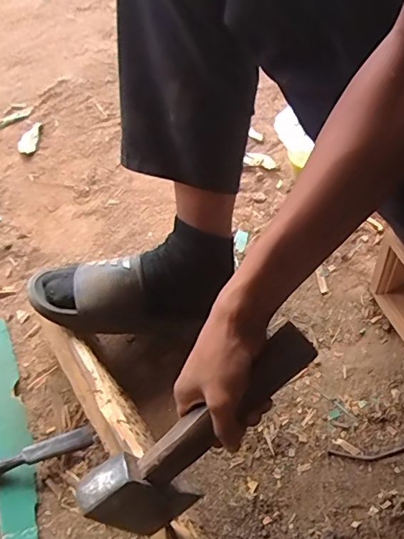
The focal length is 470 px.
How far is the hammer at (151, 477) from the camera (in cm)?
40.9
